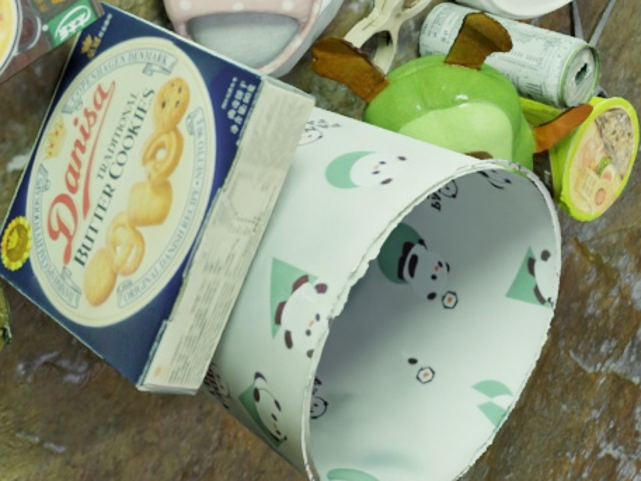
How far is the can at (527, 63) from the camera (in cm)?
104.1
